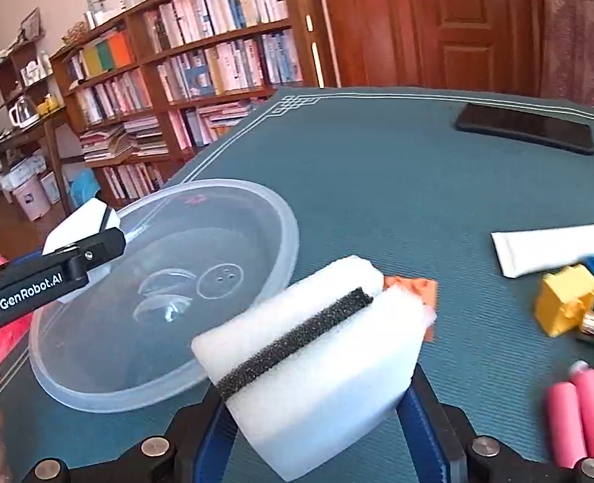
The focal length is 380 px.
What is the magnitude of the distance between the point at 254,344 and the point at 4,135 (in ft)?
10.655

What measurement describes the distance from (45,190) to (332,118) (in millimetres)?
2955

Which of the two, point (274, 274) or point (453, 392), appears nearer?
point (453, 392)

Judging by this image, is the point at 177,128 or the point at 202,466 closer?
the point at 202,466

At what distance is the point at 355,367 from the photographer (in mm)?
76

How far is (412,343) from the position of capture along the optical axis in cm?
8.1

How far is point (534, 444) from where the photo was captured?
0.138 m

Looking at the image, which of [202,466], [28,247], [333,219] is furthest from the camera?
[28,247]

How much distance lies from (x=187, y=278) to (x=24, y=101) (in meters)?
2.503

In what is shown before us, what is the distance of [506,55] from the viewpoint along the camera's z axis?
3.450ft

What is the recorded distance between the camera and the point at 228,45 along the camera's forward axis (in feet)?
4.449

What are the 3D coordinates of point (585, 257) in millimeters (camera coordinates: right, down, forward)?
(191, 6, 201)

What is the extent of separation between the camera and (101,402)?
176 millimetres

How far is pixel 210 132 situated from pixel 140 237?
56.41 inches

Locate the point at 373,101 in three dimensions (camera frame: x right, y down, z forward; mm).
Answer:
(106, -201, 512)

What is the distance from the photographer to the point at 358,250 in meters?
0.276

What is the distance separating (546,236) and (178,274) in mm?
278

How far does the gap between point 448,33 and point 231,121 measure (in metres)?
0.947

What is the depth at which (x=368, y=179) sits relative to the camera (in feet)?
1.149

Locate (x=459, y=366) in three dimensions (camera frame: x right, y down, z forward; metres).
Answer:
(0.088, 0.066, 0.184)

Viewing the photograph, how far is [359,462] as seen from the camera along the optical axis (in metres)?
0.159

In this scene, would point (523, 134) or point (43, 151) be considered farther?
point (43, 151)

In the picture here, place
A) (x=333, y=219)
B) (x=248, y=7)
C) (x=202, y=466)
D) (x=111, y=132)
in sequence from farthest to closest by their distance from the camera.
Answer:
(x=111, y=132), (x=248, y=7), (x=333, y=219), (x=202, y=466)
